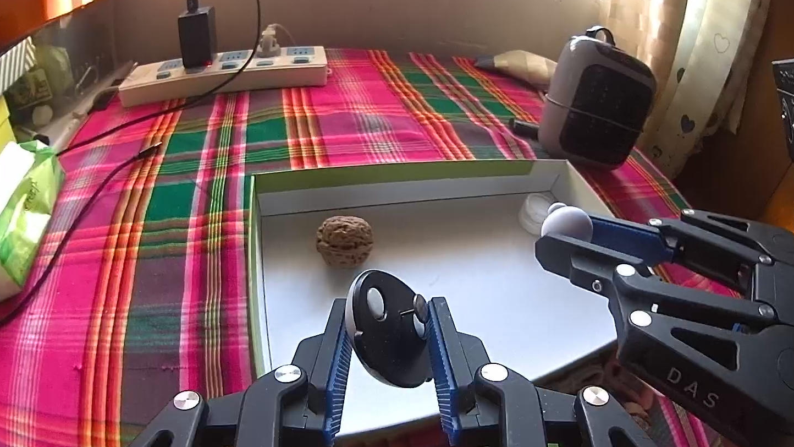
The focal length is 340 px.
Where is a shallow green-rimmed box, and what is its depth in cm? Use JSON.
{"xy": [447, 231], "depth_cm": 22.3}
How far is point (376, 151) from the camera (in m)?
0.278
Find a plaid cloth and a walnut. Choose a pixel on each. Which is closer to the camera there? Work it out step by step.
Plaid cloth: pixel (136, 318), depth: about 14.6 cm
Walnut: pixel (343, 243), depth: about 17.5 cm
Compare the depths: 14.6 < 17.5
Answer: plaid cloth
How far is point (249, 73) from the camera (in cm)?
32.1
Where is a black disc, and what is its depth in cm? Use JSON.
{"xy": [386, 343], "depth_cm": 10.1}
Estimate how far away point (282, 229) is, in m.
0.203
